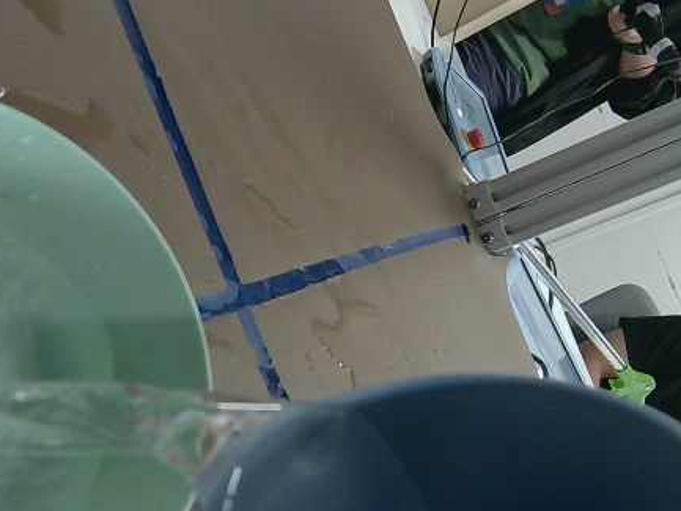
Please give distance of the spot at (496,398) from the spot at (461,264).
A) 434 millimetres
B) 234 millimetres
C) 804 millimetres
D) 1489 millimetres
A
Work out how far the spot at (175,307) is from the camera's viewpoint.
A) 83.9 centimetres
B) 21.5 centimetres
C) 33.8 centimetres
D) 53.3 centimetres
B
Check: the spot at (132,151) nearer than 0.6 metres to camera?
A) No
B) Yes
B
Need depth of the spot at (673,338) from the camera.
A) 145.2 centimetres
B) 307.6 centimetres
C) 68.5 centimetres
A
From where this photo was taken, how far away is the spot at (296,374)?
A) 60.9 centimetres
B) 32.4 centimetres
B
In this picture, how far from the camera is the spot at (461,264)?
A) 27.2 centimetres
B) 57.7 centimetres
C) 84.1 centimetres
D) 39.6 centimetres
B
